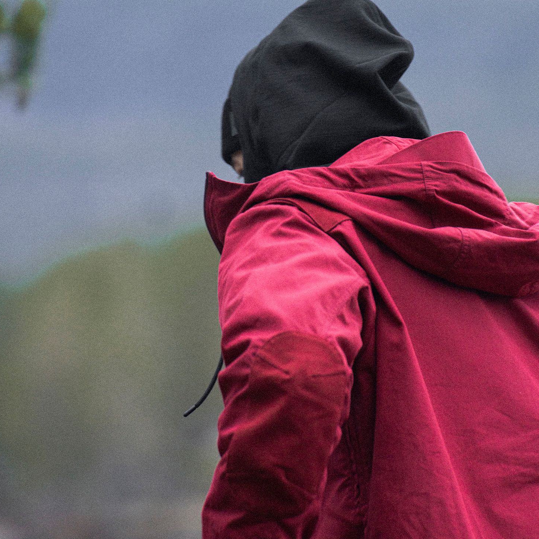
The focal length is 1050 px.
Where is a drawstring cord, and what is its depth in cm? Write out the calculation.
Pixel: (207, 389)
Edge pixels: (187, 416), (224, 359)
Span in the image = √((224 - 187)² + (416 - 359)²) = 68 px
Real span ≈ 8.5 cm
Distance = focal length × real span / span in the image = 1050 × 8.5 / 68 = 131.2 cm
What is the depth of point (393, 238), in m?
1.14
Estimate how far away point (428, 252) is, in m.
1.15
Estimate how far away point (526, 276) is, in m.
1.20
